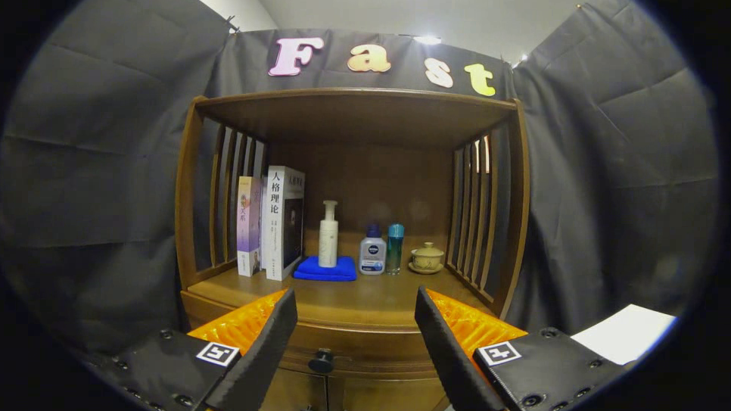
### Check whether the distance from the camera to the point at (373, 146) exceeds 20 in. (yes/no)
yes

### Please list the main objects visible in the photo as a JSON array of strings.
["wooden cabinet", "books", "white pump bottle", "blue cloth", "bottle with dark blue cap", "teal bottle", "lidded pot", "colorful letters", "dark fabric backdrop", "gripper jaws"]

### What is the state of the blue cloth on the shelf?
The blue cloth is folded and lying flat.

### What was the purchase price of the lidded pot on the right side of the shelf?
The photo cannot tell.

